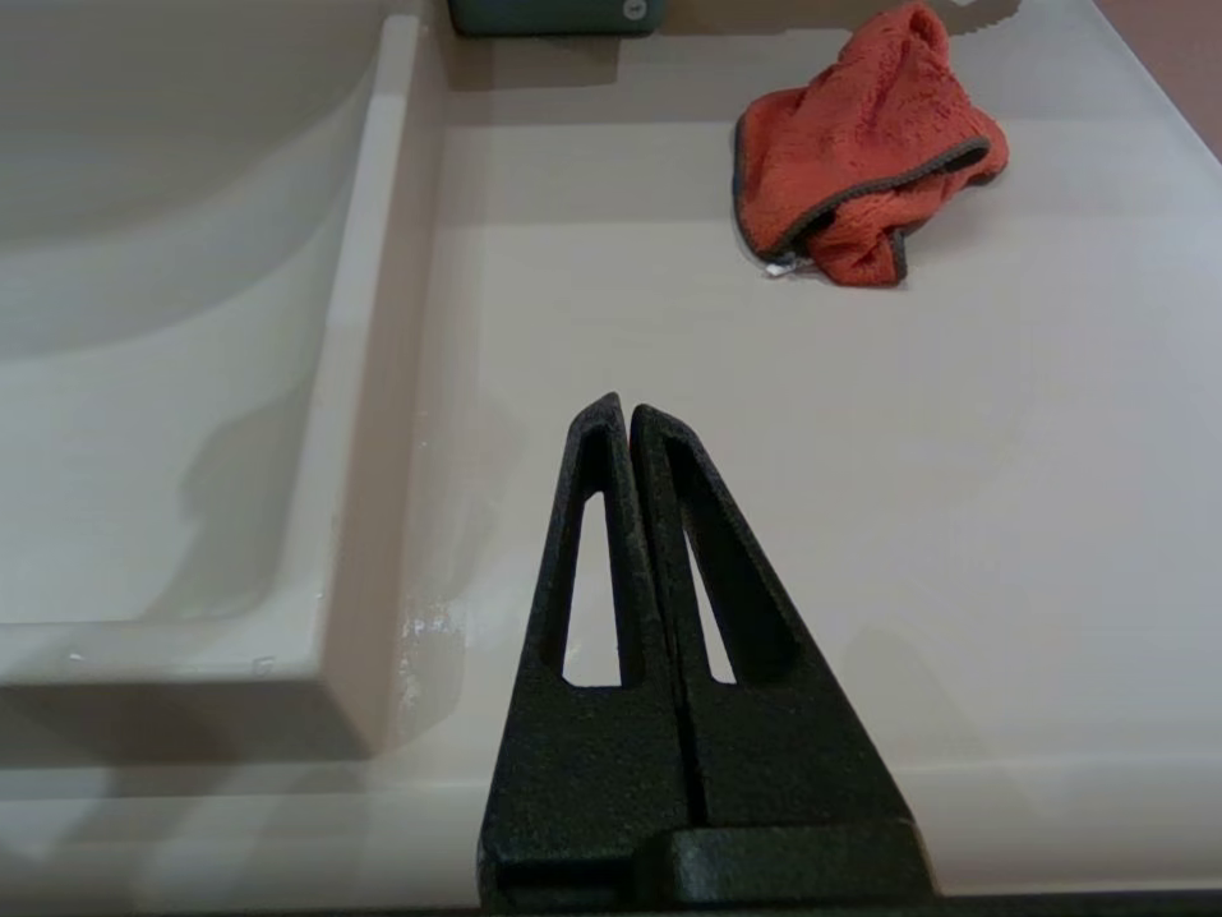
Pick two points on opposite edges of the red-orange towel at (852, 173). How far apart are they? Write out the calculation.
Actual size ≈ 11.4 cm
Edges: (747, 248), (967, 93)
Apparent size = √((967 − 747)² + (248 − 93)²) = 269 px
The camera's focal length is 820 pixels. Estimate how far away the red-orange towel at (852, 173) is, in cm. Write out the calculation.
Distance = focal length × actual size ÷ apparent size = 820 × 11.4 ÷ 269 = 34.8 cm
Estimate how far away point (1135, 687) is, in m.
0.24
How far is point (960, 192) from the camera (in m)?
0.37
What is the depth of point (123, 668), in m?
0.19
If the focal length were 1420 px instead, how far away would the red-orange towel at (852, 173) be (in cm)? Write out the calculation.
Distance = focal length × actual size ÷ apparent size = 1420 × 11.4 ÷ 269 = 60.2 cm
